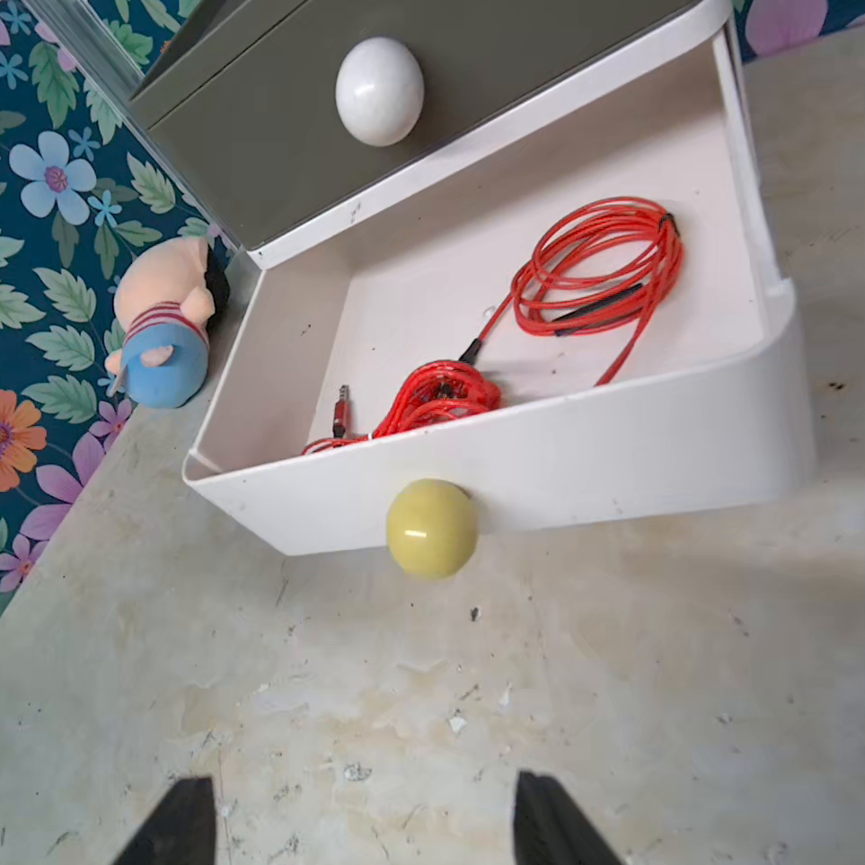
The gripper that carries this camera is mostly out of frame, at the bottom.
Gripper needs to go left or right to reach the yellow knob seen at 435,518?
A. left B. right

B.

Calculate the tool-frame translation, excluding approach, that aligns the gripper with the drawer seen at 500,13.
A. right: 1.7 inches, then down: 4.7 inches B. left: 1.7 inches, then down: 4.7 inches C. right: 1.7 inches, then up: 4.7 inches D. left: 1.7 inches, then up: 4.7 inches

C.

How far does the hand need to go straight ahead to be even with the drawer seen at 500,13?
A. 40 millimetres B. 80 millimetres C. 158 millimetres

C.

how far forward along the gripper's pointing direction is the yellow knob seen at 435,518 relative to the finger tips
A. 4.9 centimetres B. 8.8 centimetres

B.

